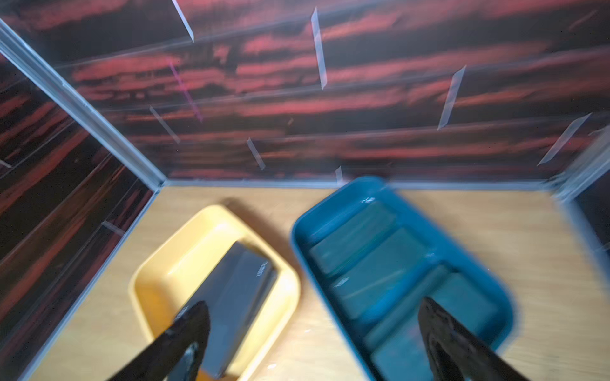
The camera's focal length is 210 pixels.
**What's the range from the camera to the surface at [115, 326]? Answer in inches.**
about 19.5 in

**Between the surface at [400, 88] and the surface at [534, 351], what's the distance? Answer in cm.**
about 45.3 cm

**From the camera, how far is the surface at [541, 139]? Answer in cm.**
about 41.6 cm

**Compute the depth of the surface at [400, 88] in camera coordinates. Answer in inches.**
about 15.4 in

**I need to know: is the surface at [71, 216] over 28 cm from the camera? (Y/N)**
Y

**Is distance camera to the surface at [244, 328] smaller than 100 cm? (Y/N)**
Y

